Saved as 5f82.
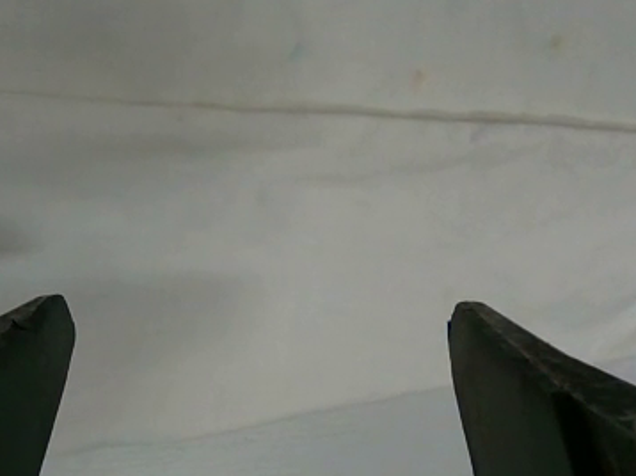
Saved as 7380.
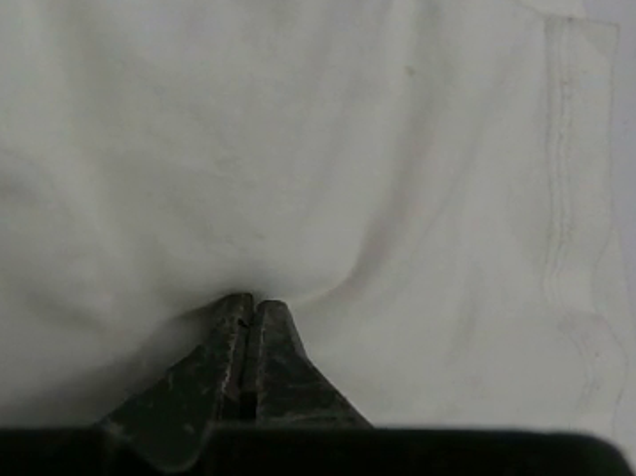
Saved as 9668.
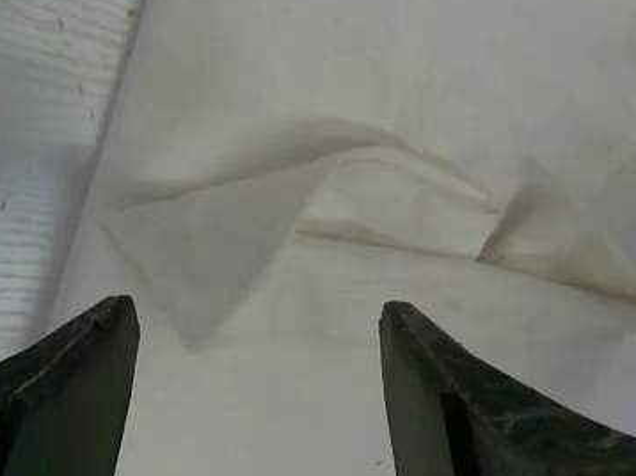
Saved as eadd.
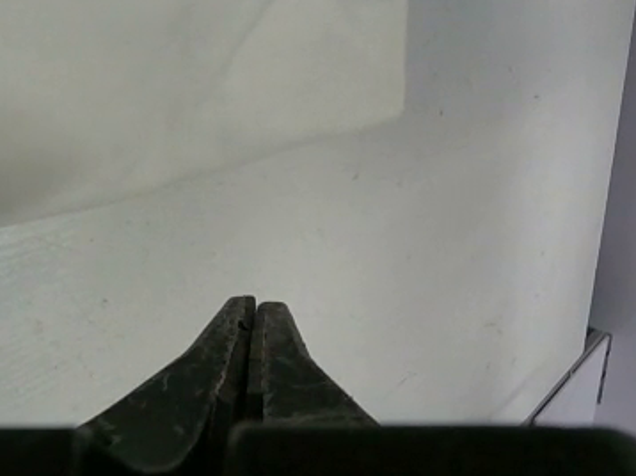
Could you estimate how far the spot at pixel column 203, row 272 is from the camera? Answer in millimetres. Its depth is about 262 mm.
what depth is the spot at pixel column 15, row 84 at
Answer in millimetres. 185 mm from the camera.
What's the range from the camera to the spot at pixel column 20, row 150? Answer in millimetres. Roughly 192 mm from the viewpoint.
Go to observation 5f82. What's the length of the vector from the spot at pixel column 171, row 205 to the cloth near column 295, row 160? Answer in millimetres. Roughly 37 mm.
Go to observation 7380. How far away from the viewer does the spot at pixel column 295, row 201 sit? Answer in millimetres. I'd say 156 mm.
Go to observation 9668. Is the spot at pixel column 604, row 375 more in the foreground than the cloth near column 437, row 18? No.
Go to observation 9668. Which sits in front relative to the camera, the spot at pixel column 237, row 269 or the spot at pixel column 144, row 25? The spot at pixel column 144, row 25, it seems.
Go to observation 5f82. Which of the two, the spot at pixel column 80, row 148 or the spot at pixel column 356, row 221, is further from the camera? The spot at pixel column 356, row 221 is further.
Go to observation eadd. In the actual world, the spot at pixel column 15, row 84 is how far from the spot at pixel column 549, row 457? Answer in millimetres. About 186 mm.
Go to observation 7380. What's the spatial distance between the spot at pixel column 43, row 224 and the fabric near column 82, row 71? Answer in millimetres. Approximately 30 mm.
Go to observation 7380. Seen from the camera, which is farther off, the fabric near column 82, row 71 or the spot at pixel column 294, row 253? The spot at pixel column 294, row 253 lies farther out.
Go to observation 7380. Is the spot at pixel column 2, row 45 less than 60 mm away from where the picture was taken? No.
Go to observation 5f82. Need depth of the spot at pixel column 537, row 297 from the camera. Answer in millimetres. Roughly 282 mm from the viewpoint.
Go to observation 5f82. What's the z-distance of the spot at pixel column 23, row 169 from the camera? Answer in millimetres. The camera is 162 mm from the spot at pixel column 23, row 169.
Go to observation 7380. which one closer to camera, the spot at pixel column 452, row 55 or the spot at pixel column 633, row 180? The spot at pixel column 452, row 55 is closer to the camera.
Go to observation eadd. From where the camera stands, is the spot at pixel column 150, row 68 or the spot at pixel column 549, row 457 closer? The spot at pixel column 549, row 457 is nearer the lens.
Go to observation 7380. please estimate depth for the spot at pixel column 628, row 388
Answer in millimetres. Estimated at 246 mm.
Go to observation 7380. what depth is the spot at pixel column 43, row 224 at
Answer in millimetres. The camera is 126 mm from the spot at pixel column 43, row 224.
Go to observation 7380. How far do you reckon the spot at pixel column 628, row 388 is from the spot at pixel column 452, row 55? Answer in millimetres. ~137 mm
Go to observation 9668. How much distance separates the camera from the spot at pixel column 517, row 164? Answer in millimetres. About 291 mm from the camera.
